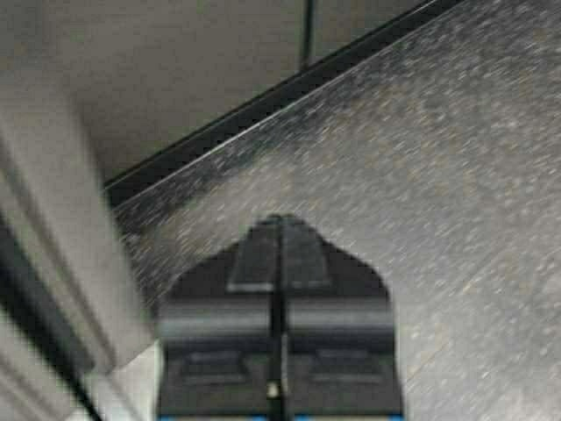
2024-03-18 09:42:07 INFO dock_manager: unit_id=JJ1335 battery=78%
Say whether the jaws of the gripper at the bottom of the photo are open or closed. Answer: The gripper's jaws look closed, with the two sides meeting in the middle.
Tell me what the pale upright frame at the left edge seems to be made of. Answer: It seems to be made of painted or bare metal.
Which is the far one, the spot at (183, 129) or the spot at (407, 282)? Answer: The spot at (183, 129).
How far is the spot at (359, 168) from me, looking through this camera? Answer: Approximately 1.291m.
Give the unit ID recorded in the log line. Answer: The unit ID in the log line is JJ1335.
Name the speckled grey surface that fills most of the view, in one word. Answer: Floor
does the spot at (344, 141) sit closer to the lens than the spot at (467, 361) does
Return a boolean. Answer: False
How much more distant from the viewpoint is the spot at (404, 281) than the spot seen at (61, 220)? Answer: Approximately 0.442m.
